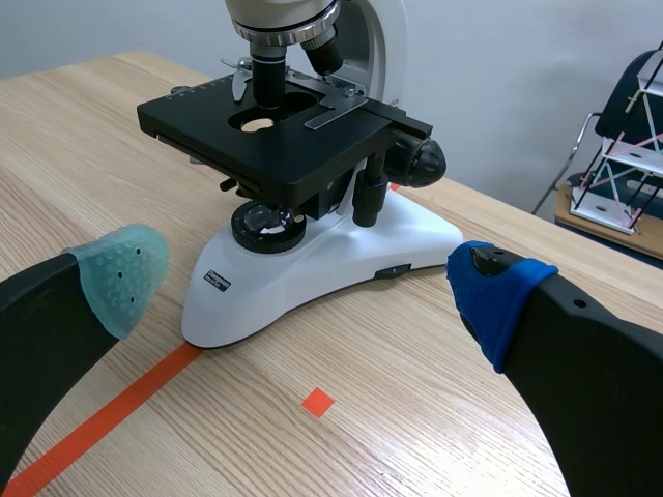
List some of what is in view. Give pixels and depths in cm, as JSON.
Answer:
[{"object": "microscope", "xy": [312, 260], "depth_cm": 35.8}]

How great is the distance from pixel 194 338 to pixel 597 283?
0.449m

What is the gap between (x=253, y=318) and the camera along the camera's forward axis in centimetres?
34.1

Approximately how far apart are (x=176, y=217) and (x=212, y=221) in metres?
0.043

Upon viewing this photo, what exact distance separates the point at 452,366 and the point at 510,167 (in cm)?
126.4

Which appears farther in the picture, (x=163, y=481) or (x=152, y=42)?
(x=152, y=42)

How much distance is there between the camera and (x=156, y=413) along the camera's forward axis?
0.308 metres

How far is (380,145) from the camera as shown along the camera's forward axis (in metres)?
0.295

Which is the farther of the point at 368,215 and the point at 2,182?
the point at 2,182

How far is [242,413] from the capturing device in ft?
1.035

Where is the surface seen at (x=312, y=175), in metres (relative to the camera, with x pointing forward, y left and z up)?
(0.236, 0.015, 0.041)

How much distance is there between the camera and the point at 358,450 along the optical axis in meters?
0.305

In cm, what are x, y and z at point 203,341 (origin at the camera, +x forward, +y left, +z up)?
(33.7, 11.2, -7.9)

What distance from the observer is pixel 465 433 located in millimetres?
323

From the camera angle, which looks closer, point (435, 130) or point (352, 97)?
point (352, 97)

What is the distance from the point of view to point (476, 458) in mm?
310

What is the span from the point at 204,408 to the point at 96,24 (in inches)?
57.89

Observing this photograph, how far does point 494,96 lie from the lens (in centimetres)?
129.8
